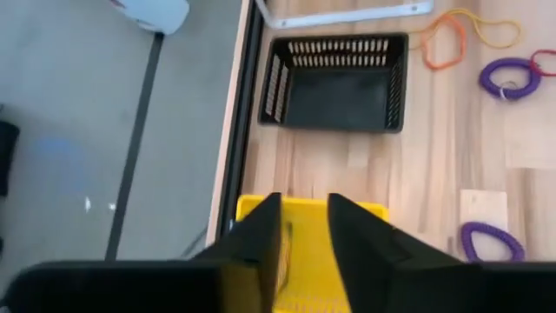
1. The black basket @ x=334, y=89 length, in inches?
Approximately 6.1 in.
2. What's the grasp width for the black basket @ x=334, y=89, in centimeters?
Just about 10.8 cm.
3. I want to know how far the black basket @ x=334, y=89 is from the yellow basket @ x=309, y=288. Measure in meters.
It comes to 0.242 m.
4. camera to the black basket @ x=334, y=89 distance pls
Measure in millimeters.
About 362 mm from the camera.
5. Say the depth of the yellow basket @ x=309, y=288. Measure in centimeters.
Its depth is about 31.6 cm.
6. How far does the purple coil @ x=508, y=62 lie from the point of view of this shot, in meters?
0.306 m, roughly.
